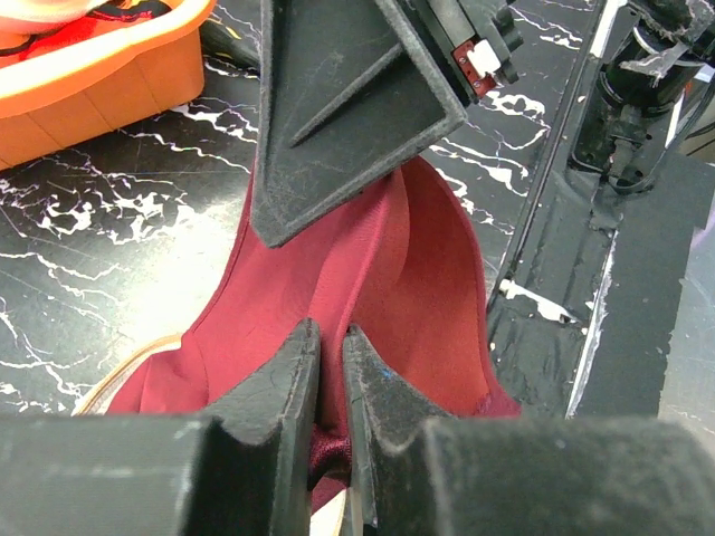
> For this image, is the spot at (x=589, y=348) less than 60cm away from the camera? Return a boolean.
true
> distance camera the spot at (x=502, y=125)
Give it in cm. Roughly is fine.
Close to 42cm.
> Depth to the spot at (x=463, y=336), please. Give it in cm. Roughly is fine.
It's about 21cm away.
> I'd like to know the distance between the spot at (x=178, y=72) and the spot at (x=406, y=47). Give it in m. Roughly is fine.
About 0.31m apart.
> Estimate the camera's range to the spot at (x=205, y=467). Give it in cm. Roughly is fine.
3cm, roughly.
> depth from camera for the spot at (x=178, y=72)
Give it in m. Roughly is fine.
Its depth is about 0.37m.
